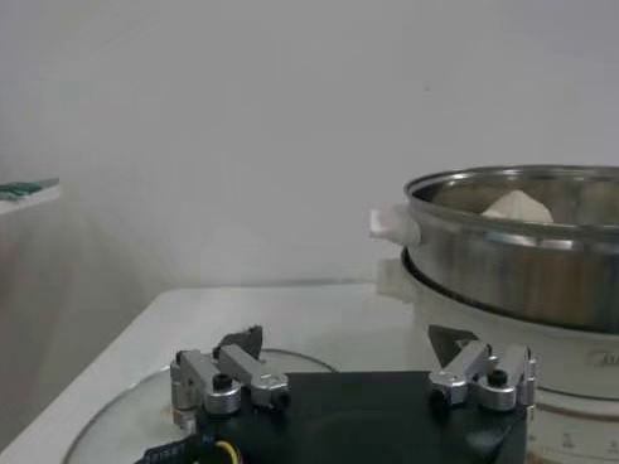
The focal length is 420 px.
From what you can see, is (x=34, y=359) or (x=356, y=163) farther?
(x=34, y=359)

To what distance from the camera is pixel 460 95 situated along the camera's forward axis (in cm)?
64.7

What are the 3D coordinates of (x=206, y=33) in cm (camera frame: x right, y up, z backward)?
(-15.8, 30.3, -64.3)

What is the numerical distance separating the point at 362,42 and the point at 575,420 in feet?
1.830

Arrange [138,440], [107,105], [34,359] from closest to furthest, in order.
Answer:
[138,440] → [107,105] → [34,359]

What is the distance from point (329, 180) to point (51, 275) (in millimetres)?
543

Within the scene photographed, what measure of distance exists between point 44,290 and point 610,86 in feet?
3.381

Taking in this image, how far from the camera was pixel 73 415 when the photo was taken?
448 mm

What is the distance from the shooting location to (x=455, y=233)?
321 millimetres

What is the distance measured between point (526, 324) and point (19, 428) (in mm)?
1031

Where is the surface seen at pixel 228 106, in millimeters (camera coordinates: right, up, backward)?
(-129, 201, -673)

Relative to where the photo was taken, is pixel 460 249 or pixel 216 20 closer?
pixel 460 249

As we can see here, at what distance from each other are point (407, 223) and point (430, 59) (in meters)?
0.379

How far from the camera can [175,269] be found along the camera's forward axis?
761 millimetres

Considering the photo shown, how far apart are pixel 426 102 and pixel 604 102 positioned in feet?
0.911

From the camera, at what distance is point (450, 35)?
0.624 m

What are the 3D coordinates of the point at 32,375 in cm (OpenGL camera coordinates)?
(-55.7, -28.7, -84.1)

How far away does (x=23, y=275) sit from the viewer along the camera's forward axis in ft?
2.553

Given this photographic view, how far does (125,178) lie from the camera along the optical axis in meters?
0.717

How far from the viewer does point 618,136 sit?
65.0 cm

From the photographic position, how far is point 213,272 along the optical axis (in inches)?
29.92

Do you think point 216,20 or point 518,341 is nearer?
point 518,341

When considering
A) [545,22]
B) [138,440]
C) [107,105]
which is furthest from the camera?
[107,105]
